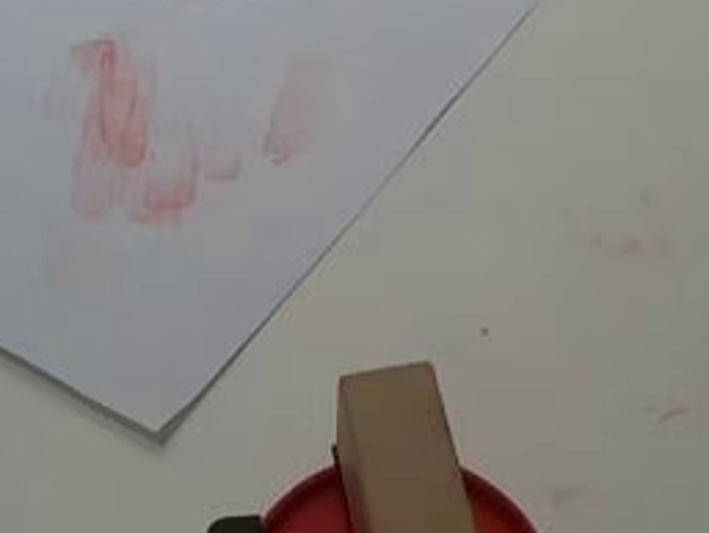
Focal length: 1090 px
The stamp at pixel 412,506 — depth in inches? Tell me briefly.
7.7 inches.
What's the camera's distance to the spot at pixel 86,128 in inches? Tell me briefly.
Somewhere near 11.6 inches.
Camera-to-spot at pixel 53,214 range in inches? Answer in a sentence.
I'd estimate 11.0 inches.
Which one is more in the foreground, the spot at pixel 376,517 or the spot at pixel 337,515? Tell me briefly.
Closer: the spot at pixel 376,517
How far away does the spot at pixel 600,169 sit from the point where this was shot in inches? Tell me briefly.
Roughly 11.5 inches from the viewpoint.
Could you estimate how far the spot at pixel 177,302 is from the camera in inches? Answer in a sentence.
It's 10.5 inches away.
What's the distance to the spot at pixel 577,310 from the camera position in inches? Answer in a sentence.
That's 10.6 inches.
